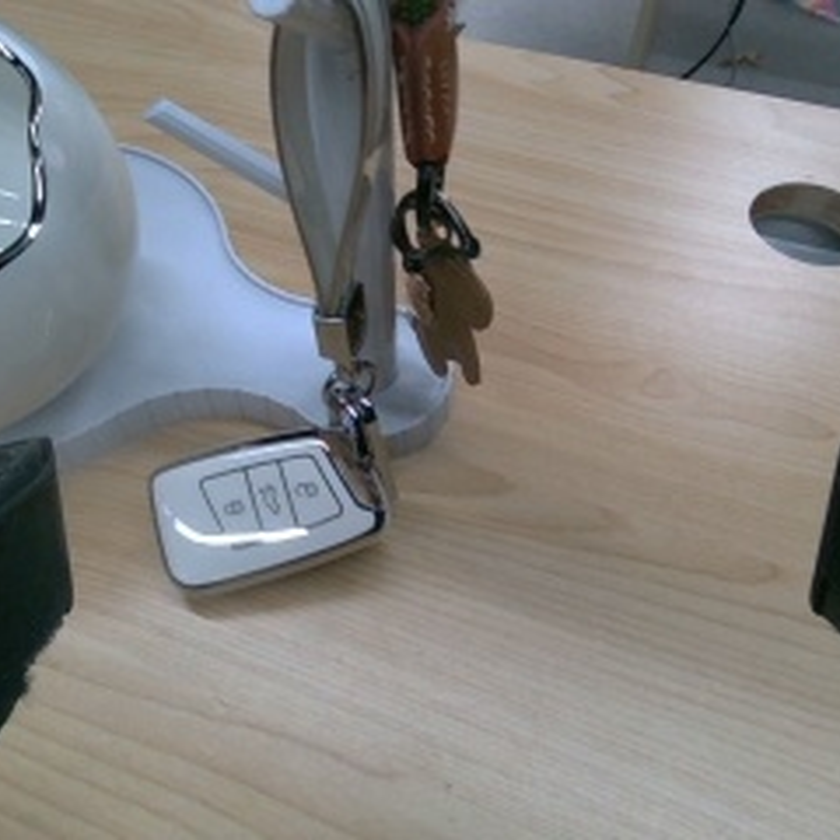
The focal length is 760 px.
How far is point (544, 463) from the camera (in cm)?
25.0
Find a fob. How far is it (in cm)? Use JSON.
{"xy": [271, 502], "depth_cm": 21.7}
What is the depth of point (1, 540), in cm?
7.3
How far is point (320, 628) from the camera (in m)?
0.222
